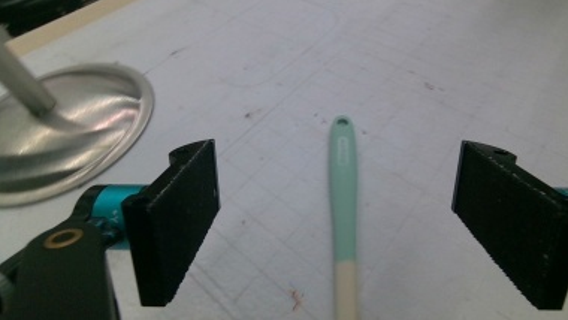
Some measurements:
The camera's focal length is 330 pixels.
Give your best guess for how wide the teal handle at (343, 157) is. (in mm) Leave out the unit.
16

